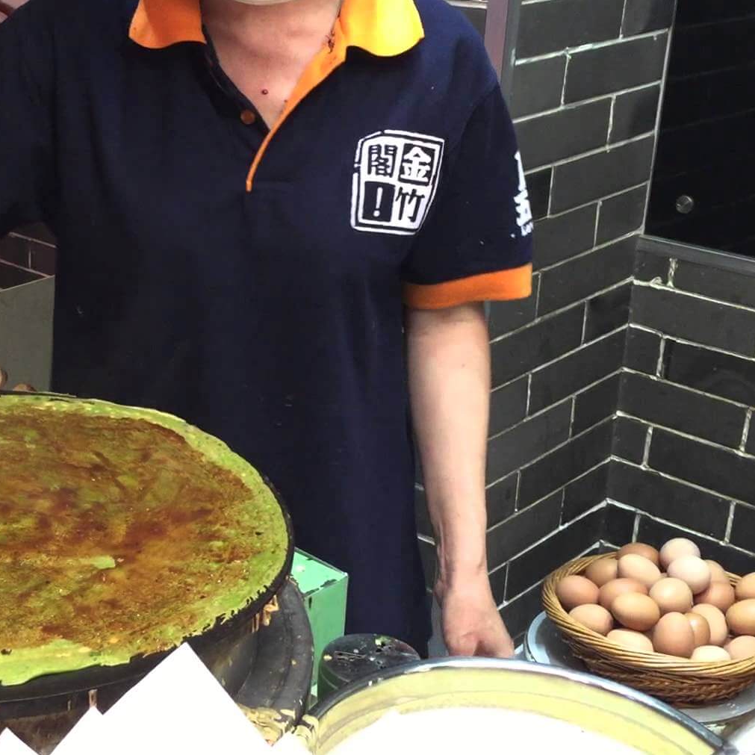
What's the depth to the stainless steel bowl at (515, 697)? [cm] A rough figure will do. That's 106 cm.
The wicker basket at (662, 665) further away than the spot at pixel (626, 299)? no
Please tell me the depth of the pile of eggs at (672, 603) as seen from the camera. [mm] It's about 2340 mm away.
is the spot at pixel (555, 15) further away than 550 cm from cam no
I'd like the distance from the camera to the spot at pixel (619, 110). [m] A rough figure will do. 2.46 m or so.
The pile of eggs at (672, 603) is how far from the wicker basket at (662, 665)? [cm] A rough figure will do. That's roughly 18 cm.
